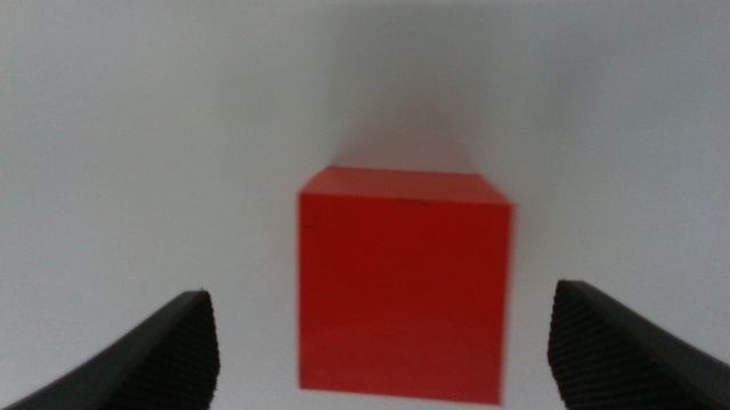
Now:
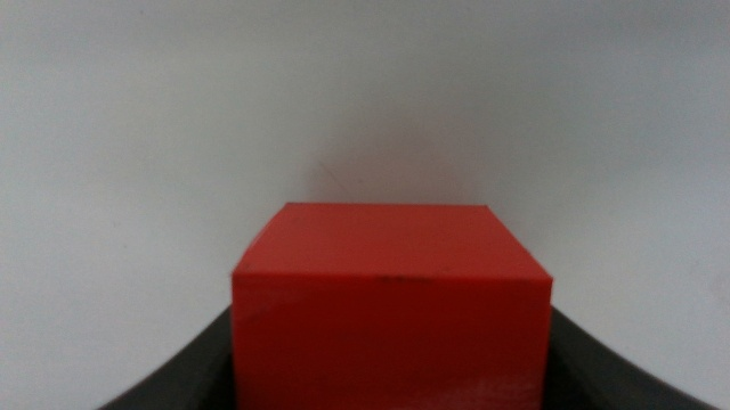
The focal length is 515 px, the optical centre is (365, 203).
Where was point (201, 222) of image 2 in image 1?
out of view
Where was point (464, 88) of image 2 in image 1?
out of view
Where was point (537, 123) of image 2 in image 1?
out of view
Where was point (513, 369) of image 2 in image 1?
on the gripper
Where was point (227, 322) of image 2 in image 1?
on the gripper
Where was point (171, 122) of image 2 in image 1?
out of view
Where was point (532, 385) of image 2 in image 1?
on the gripper
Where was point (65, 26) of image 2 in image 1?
out of view
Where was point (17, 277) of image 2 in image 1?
out of view
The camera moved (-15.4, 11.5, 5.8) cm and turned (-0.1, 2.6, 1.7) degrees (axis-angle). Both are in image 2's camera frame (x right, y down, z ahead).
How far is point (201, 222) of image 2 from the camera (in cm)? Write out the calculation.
Same point in image 1: out of view, so can't triangulate
Depth ≈ 12.9 cm
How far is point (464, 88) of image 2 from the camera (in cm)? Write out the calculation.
Same point in image 1: out of view, so can't triangulate
Depth ≈ 12.3 cm
